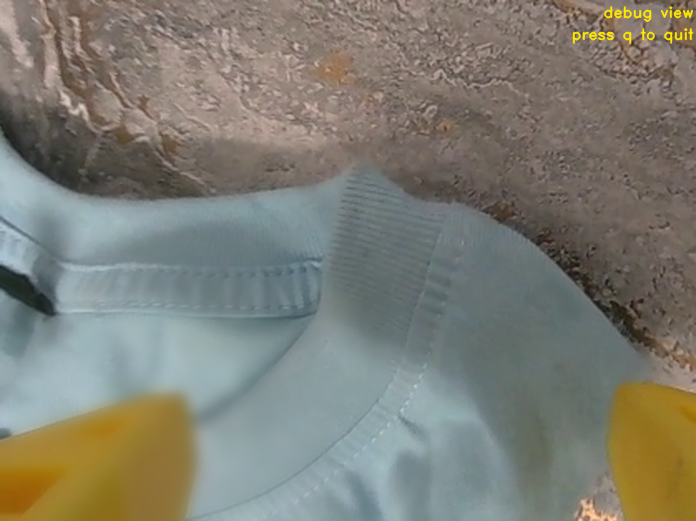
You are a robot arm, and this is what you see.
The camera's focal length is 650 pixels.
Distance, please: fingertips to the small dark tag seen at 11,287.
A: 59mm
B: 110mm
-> B: 110mm
